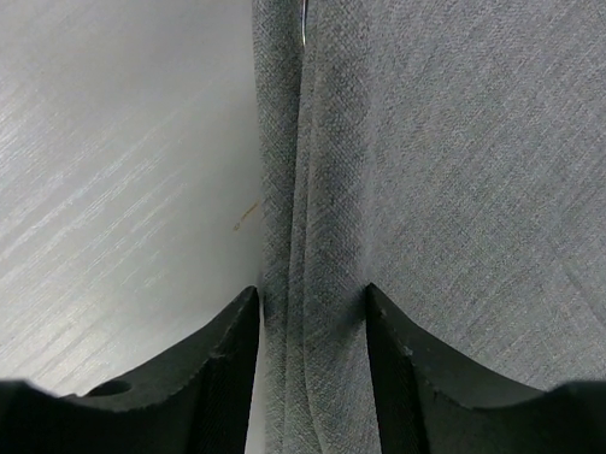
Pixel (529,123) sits one hundred sixty-two millimetres from the camera.
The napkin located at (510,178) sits one hundred sixty-five millimetres from the camera.
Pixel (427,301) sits one hundred sixty-seven millimetres from the camera.
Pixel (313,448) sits one hundred sixty-two millimetres from the camera.
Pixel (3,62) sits one hundred seventeen millimetres from the camera.
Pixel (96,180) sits one hundred thirty millimetres from the camera.
